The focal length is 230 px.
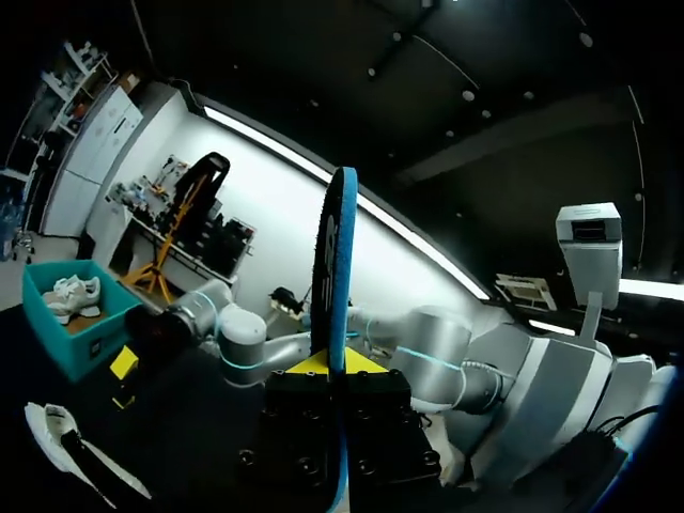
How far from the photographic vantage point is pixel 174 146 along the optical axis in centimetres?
241.3

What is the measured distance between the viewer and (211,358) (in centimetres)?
74.9

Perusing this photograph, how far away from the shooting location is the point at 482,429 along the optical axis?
338 millimetres

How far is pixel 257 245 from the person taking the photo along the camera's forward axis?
9.455 ft

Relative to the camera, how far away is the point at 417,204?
3.29 m

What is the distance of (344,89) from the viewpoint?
2.11 m

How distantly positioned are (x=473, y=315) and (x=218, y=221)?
500.2 cm

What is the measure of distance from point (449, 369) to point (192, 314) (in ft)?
1.48

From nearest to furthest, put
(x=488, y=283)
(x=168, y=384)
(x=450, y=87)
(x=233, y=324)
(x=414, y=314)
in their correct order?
1. (x=414, y=314)
2. (x=233, y=324)
3. (x=168, y=384)
4. (x=450, y=87)
5. (x=488, y=283)

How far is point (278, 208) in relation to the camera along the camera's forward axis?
2.97 meters

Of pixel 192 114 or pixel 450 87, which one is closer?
pixel 450 87

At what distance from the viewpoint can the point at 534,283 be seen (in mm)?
2389

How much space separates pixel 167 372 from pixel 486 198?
134.62 inches

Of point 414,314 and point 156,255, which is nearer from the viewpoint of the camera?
point 414,314

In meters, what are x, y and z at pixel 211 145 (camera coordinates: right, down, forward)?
(-1.915, -1.722, 2.623)

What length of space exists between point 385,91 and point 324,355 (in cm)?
262.6

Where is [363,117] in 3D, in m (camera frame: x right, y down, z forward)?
(0.298, -1.853, 2.450)

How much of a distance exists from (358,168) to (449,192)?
1.38m

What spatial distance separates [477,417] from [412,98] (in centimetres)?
253.6

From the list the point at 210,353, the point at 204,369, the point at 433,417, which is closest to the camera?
the point at 204,369

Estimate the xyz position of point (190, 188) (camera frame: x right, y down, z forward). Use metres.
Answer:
(-1.618, -0.795, 1.961)

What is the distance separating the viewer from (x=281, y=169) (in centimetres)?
298.3

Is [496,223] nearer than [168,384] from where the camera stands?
No
